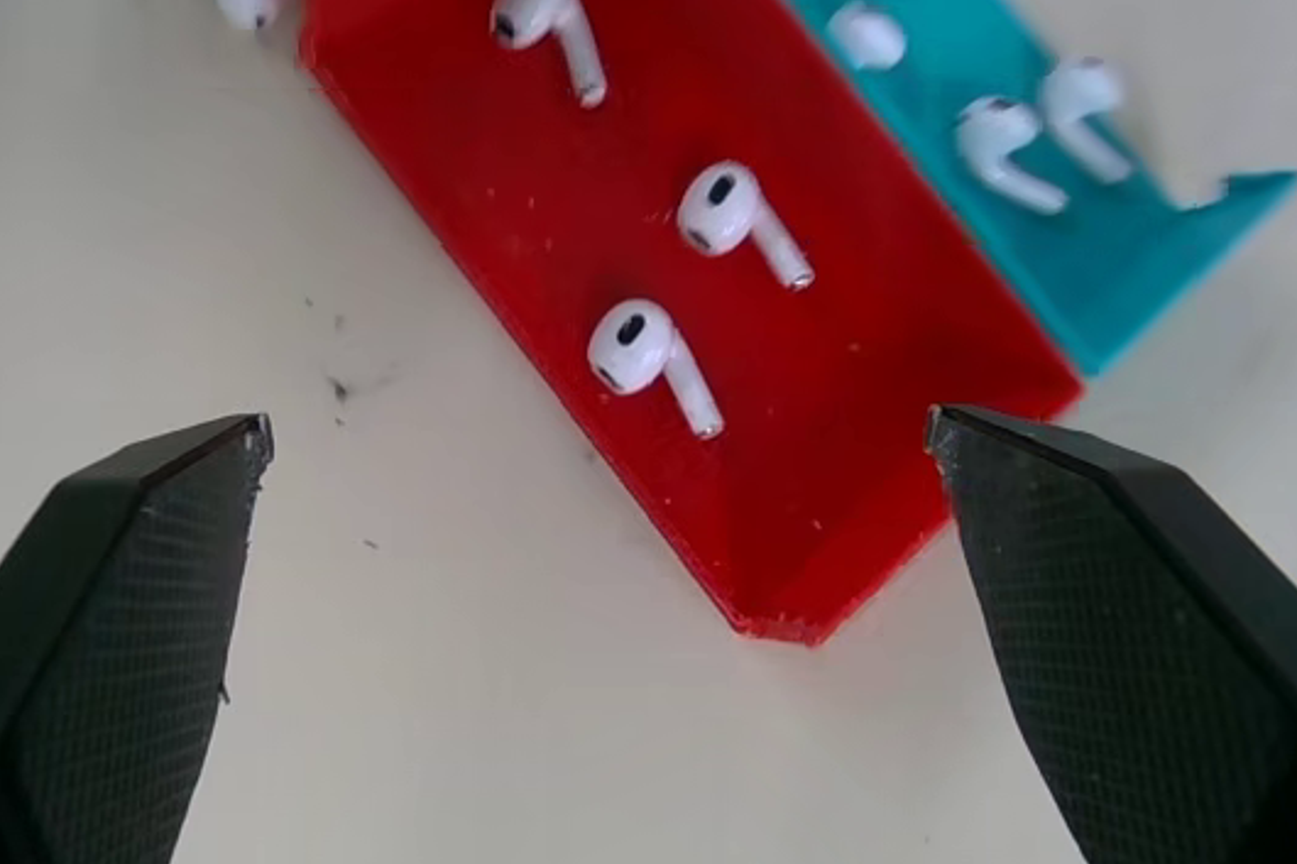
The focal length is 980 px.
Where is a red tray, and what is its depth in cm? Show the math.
Pixel: (524, 192)
Edge pixels: (513, 334), (843, 81)
Apparent size = sqrt((843 - 513)^2 + (334 - 81)^2) = 416 px
Real size ≈ 9.4 cm
Depth = focal length * real size / apparent size = 980 * 9.4 / 416 = 22.1 cm
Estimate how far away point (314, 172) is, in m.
0.213
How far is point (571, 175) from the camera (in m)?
0.223
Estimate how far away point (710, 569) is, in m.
0.208
